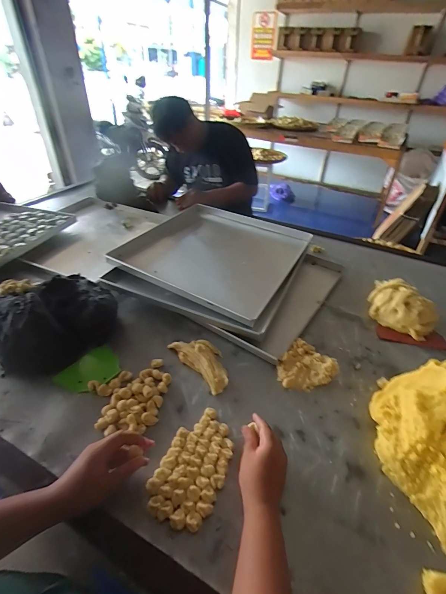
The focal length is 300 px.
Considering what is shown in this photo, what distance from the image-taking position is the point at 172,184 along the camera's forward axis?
4.917 feet

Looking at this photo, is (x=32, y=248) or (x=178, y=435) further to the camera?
(x=32, y=248)

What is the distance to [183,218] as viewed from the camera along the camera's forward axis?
1095 millimetres

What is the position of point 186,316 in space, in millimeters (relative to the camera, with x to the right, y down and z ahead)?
(-93, 48, 773)

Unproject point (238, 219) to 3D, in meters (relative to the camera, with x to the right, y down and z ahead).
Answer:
(0.061, -0.302, 1.123)

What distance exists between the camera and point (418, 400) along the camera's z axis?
51.2 cm

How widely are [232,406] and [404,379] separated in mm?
350

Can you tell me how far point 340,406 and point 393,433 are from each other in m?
0.109

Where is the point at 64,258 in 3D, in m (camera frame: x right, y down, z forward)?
(-0.541, -0.136, 1.031)

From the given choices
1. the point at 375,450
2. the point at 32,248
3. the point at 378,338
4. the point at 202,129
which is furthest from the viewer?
the point at 202,129

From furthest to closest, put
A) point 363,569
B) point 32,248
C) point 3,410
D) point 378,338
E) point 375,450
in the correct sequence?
point 32,248 > point 378,338 > point 3,410 > point 375,450 > point 363,569

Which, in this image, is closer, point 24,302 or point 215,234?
point 24,302

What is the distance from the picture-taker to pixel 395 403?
562mm

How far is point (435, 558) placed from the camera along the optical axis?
0.433 m

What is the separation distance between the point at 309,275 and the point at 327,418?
460mm

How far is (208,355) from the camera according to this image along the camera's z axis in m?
0.687

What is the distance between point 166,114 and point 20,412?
4.000 ft

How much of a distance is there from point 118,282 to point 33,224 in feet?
1.567

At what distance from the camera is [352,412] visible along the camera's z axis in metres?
0.605

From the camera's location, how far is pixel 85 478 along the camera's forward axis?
1.479 ft

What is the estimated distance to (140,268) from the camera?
0.871m

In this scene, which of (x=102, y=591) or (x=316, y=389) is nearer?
(x=102, y=591)

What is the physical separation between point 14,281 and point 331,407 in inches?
35.24
